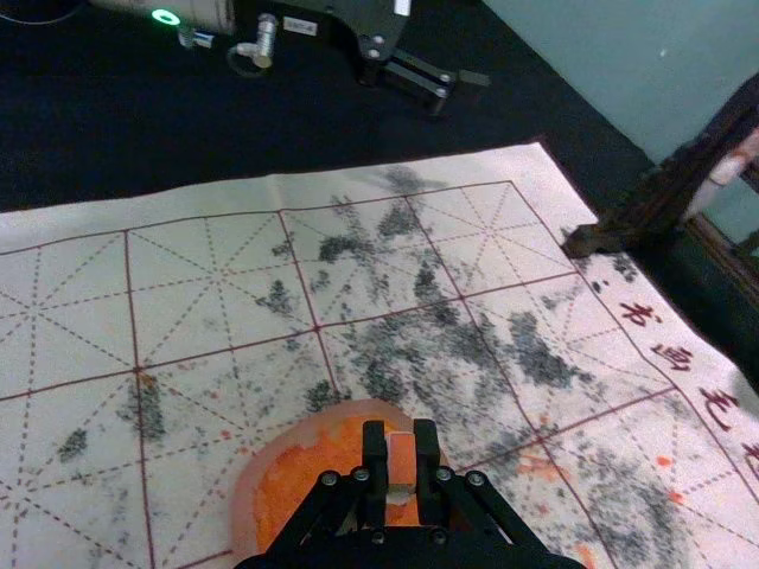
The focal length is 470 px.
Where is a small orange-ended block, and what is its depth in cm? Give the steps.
Pixel: (401, 443)
Endpoints: (399, 431), (403, 489)
Size in pixels = sqrt((403 - 399)**2 + (489 - 431)**2) = 58 px
Actual size ~ 1.7 cm
Distance from the camera = focal length * actual size / size in pixels = 470 * 1.7 / 58 = 13.8 cm
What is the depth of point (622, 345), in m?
0.30
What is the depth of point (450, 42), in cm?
53.1
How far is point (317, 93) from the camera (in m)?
0.43
